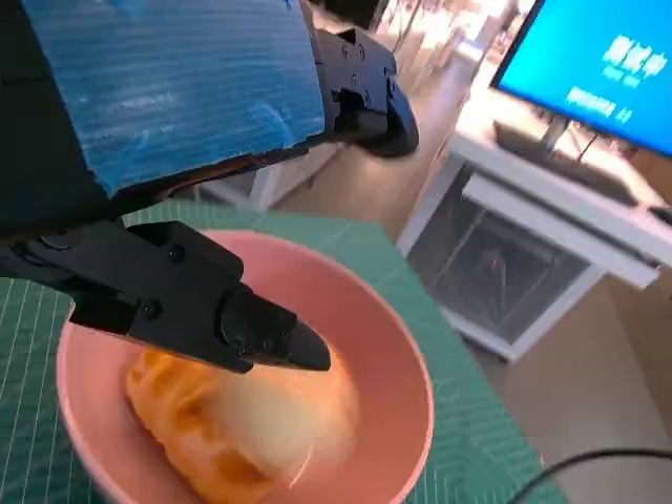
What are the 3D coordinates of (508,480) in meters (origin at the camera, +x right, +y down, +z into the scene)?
(0.137, 0.178, 0.322)

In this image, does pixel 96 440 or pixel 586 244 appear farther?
pixel 586 244

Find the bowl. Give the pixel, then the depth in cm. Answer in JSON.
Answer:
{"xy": [394, 362], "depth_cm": 27.1}

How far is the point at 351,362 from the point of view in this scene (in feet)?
0.958

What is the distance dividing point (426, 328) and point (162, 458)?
0.305 metres

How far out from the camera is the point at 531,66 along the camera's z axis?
39.62 inches

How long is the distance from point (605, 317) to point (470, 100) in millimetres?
1495

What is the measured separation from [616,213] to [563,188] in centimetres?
13.6

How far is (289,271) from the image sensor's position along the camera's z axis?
0.986 feet

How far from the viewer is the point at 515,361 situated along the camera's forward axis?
1562 millimetres

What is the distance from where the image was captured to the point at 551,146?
1157 mm

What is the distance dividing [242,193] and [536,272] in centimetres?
106.3

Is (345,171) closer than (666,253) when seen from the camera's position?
No

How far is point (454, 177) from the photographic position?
127.7cm

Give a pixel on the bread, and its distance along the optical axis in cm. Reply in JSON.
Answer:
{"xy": [226, 425], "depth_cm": 19.5}

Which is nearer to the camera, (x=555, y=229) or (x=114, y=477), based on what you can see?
(x=114, y=477)

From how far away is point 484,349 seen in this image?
5.109 feet

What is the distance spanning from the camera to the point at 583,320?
6.682ft

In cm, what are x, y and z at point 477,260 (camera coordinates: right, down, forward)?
(49.1, 2.1, 141.9)
